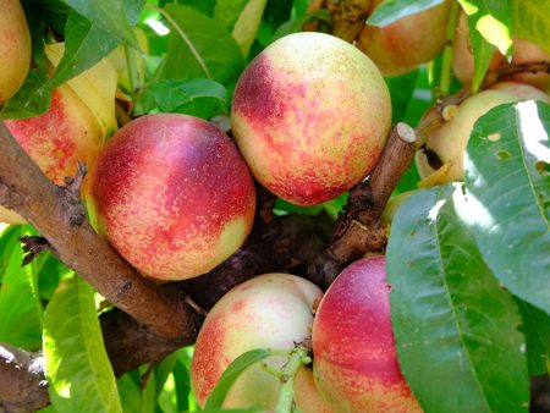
Distance of the nectarine seen at column 311, row 116 from the lens?
Roughly 47.3 cm from the viewpoint.
What depth does the camera see the green leaf seen at column 183, row 93 at?
Its depth is about 50.4 cm.
Estimate the camera's range to pixel column 539, row 141.
It's about 42.5 cm away.
So how far away from us is the ripe nectarine seen at column 172, row 196 in this picture?
The camera is 46.3 cm from the ripe nectarine seen at column 172, row 196.
How far into the scene is pixel column 221, row 201, counting from the camera?
Maybe 47.2 cm.
Give the depth of pixel column 537, row 161 relative to the camera.
Depth: 41.5 cm.
Report the depth value at pixel column 341, row 285.
45.0 cm.
how far apart the green leaf seen at column 183, row 93 and the ripe nectarine seen at column 172, row 196
6.0 cm or so.
